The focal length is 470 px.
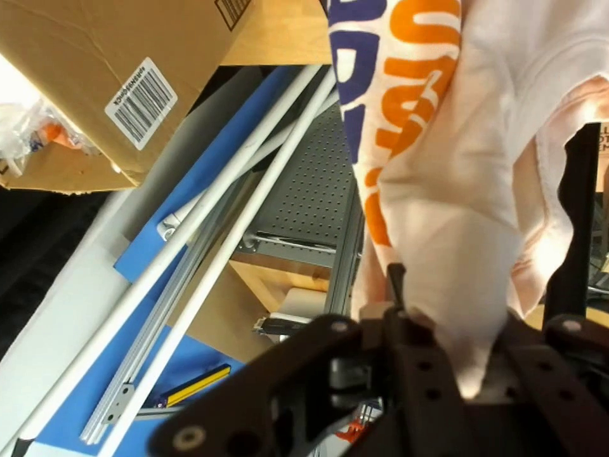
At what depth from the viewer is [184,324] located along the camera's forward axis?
1.184 m

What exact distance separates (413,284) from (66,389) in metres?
0.958

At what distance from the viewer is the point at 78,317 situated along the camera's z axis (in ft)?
3.904

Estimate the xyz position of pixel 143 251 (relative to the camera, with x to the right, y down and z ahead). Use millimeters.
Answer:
(-428, 61, 1282)

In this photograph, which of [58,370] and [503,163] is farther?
[58,370]

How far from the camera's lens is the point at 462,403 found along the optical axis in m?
0.084

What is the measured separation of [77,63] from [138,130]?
0.076 meters

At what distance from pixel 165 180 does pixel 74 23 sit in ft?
3.315

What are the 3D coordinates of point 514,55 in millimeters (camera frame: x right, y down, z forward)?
(65, -54, 140)

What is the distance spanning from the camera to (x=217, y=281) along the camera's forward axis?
129.6cm

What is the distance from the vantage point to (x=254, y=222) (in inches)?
49.99

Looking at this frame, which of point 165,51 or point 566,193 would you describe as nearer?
point 566,193

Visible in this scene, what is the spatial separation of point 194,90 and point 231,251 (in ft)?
2.382

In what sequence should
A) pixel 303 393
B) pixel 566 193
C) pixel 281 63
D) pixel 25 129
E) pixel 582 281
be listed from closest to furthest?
pixel 303 393
pixel 582 281
pixel 566 193
pixel 25 129
pixel 281 63

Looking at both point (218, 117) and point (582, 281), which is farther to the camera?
point (218, 117)

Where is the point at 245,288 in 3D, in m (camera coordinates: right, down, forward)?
(-0.173, 0.178, 1.392)

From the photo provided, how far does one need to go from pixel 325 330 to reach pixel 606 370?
0.220 feet

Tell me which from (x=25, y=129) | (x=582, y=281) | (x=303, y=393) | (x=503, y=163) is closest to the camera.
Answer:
(x=303, y=393)

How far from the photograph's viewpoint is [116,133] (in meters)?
0.434

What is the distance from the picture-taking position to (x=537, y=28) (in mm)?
140

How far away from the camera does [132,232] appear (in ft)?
4.275

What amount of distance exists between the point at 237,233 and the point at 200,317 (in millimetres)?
251

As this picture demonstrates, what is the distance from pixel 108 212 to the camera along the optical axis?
1039 mm
